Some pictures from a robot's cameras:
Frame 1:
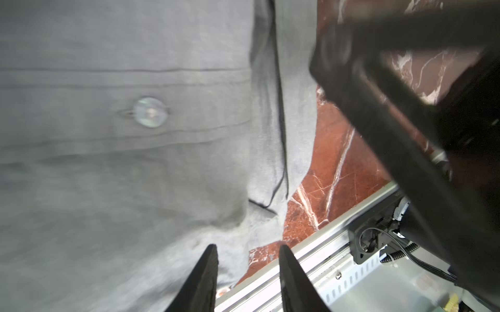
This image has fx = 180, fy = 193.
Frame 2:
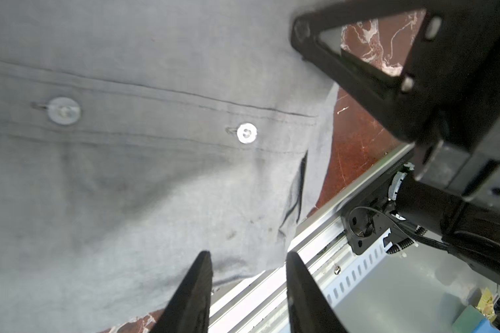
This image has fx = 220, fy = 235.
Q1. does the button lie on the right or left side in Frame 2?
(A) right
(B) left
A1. B

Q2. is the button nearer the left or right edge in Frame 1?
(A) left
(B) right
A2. A

